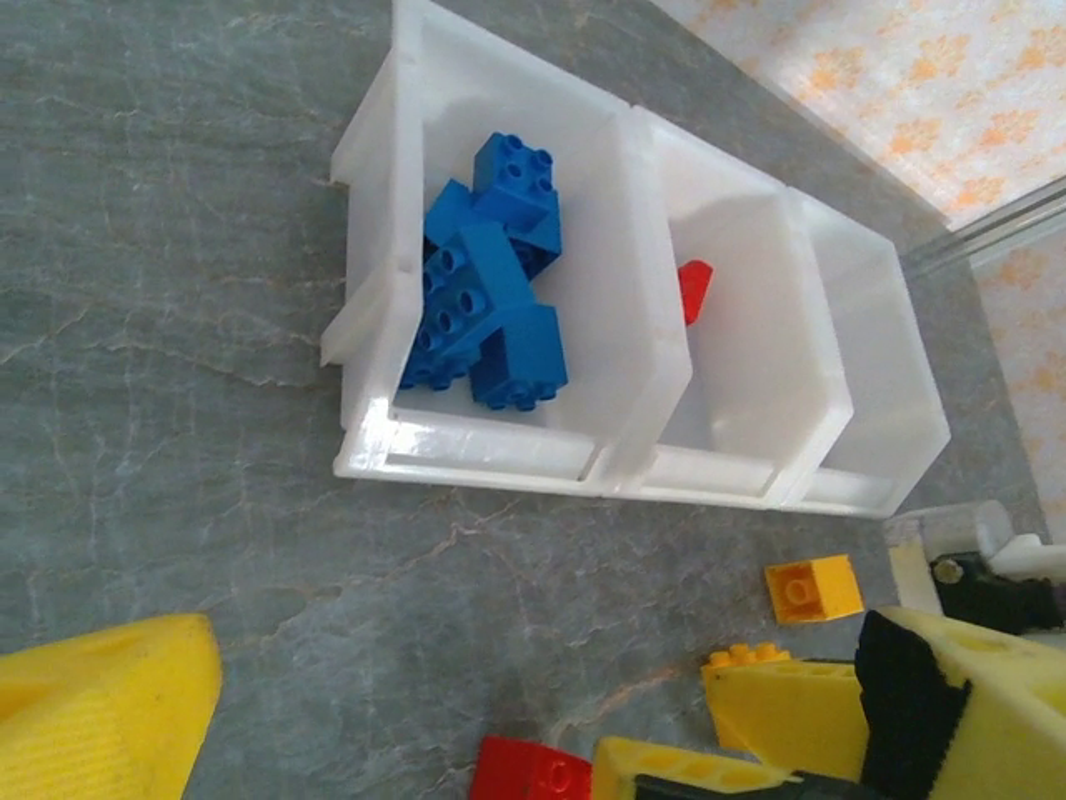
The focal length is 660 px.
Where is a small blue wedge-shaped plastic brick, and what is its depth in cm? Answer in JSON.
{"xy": [517, 195], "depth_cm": 28.7}
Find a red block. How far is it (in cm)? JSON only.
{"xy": [517, 770], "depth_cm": 22.9}
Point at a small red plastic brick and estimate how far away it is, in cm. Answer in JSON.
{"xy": [693, 275], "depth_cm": 37.3}
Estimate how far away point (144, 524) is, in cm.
21.3
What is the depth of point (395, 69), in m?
0.24
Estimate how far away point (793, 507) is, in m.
0.36
